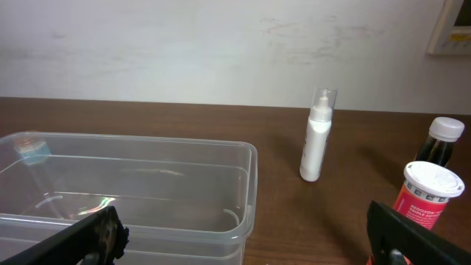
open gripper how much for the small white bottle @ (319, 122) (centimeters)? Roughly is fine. 3 centimeters, roughly.
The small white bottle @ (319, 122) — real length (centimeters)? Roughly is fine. That's around 14 centimeters.
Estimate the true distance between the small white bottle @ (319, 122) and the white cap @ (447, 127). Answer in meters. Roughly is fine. Roughly 0.15 meters.
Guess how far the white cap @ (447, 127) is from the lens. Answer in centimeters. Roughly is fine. 28 centimeters.
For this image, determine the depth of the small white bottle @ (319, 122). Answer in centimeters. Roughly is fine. 32 centimeters from the camera.
